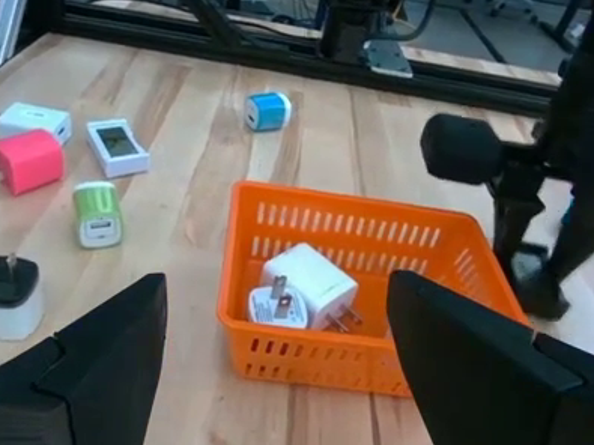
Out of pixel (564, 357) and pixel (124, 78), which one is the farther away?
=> pixel (124, 78)
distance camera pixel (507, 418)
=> 7.1 cm
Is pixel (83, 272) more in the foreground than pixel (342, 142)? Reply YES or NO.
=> YES
